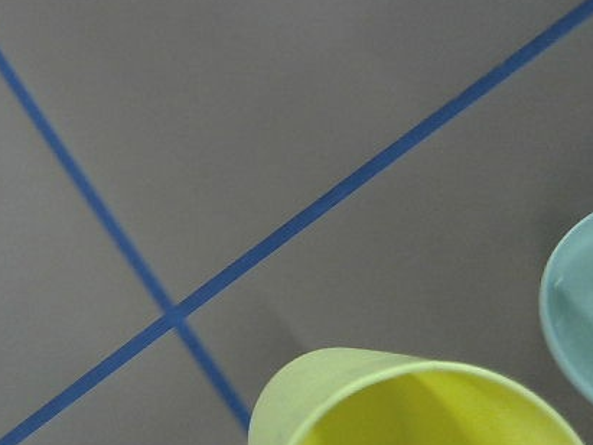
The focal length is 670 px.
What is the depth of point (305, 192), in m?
0.431
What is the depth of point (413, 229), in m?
0.410
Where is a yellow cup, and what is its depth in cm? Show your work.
Pixel: (419, 426)
Edge pixels: (251, 424), (567, 424)
Apparent span = 567 - 251 = 316 px
Actual span: about 10.2 cm
Distance = focal length * actual span / apparent span = 670 * 10.2 / 316 = 21.6 cm
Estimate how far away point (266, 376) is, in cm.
41.4
